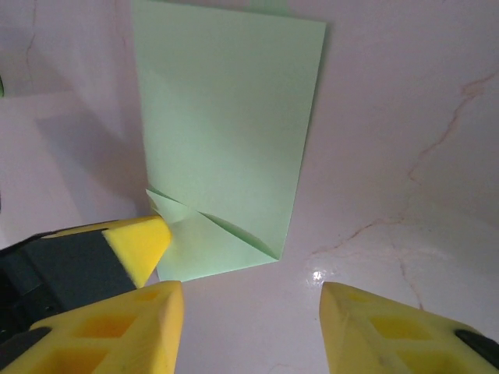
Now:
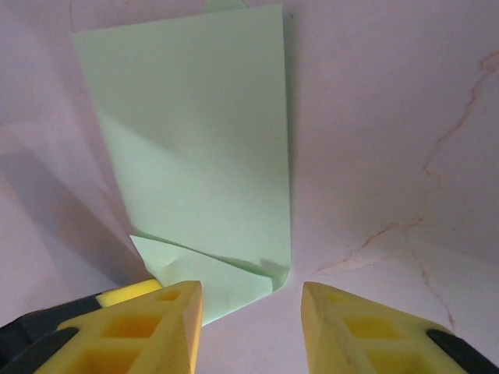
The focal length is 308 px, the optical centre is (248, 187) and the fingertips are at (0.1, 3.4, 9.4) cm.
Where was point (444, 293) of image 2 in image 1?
[417, 283]
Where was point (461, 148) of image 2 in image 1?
[441, 161]
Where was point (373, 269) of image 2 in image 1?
[359, 257]
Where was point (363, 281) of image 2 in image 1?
[350, 267]
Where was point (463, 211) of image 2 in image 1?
[438, 215]
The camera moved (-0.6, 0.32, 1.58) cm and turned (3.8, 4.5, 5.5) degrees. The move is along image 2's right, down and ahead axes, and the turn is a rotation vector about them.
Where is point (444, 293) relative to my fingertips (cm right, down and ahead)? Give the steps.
In image 1: (417, 283)
Lens distortion: small
Without the rotation = (417, 283) rotated by (-3.8, -4.5, -5.5) degrees = (399, 286)
Disparity in x = 399 − 444 = -45 px
Pixels from centre = 399 − 248 = 151 px
Depth = (focal length × move right − pixels from centre × move ahead) ÷ disparity = (308 × (-0.6) − 151 × 1.58) ÷ (-45) = (-184.8 − 238.58) ÷ (-45) = -423.38 ÷ (-45) = 9.4 cm
Right of the camera = (x − centre x) × depth ÷ focal length = (444 − 248) × 9.4 ÷ 308 = 6.0 cm
Down from the camera = (y − centre y) × depth ÷ focal length = (293 − 187) × 9.4 ÷ 308 = 3.2 cm
From the fingertips = (right, down, depth) − fingertips = (6.0, 3.2, 9.4) − (0.1, 3.4, 9.4) = (5.9, -0.2, 0.0) cm
Between the fingers? no
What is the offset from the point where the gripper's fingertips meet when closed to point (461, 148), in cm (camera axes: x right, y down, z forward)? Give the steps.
In image 1: (441, 161)
Lens distortion: small
Without the rotation = (441, 161) rotated by (-3.8, -4.5, -5.5) degrees = (406, 166)
Disparity in x = 406 − 461 = -55 px
Pixels from centre = 406 − 248 = 158 px
Depth = (focal length × move right − pixels from centre × move ahead) ÷ disparity = (308 × (-0.6) − 158 × 1.58) ÷ (-55) = (-184.8 − 249.64) ÷ (-55) = -434.44 ÷ (-55) = 7.9 cm
Right of the camera = (x − centre x) × depth ÷ focal length = (461 − 248) × 7.9 ÷ 308 = 5.5 cm
Down from the camera = (y − centre y) × depth ÷ focal length = (148 − 187) × 7.9 ÷ 308 = -1.0 cm
From the fingertips = (right, down, depth) − fingertips = (5.5, -1.0, 7.9) − (0.1, 3.4, 9.4) = (5.4, -4.4, -1.5) cm
Between the fingers? no
